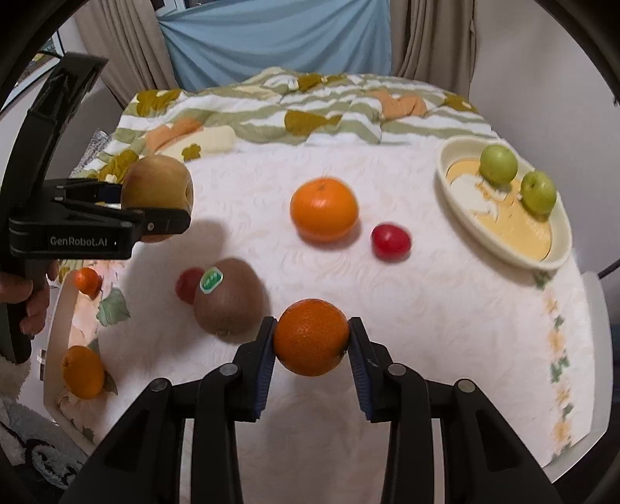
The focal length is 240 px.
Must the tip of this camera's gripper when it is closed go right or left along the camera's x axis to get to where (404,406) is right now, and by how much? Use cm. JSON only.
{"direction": "right", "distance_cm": 2.6}

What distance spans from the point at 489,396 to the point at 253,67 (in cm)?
164.4

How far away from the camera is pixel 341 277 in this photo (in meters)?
0.192

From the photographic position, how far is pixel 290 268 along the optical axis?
0.656ft

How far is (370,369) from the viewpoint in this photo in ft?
0.248

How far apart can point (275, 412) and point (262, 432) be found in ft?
0.064

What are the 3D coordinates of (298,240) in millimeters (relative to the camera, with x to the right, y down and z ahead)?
(-11, -23, 213)

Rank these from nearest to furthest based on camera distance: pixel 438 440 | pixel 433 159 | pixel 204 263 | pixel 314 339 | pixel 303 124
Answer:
pixel 314 339 < pixel 438 440 < pixel 204 263 < pixel 433 159 < pixel 303 124

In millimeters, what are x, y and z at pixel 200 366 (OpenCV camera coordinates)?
(-88, 81, 165)

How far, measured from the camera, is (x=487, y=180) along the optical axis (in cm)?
22.6

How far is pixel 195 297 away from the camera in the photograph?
0.157 m

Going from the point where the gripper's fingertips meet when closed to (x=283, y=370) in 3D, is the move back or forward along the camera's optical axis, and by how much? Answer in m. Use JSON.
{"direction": "forward", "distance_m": 0.031}

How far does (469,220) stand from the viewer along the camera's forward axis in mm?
172

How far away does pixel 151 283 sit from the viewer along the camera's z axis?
0.683 feet

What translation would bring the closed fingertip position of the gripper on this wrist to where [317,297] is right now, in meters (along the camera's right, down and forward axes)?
(0.004, -0.011, 0.056)

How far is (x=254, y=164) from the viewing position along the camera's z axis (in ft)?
0.915

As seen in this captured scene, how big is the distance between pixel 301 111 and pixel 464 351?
0.712 m

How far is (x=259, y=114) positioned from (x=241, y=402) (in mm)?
820

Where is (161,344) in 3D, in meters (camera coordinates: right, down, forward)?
(-0.135, 0.071, 0.176)

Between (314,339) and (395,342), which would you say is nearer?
(314,339)

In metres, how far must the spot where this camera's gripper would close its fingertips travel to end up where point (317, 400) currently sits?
0.060

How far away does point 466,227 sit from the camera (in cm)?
18.9

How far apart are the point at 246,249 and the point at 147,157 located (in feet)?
0.401

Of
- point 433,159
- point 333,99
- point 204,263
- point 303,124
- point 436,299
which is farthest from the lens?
point 333,99

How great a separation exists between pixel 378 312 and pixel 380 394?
11.3 cm

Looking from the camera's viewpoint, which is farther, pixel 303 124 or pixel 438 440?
pixel 303 124

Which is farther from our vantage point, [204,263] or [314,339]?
[204,263]
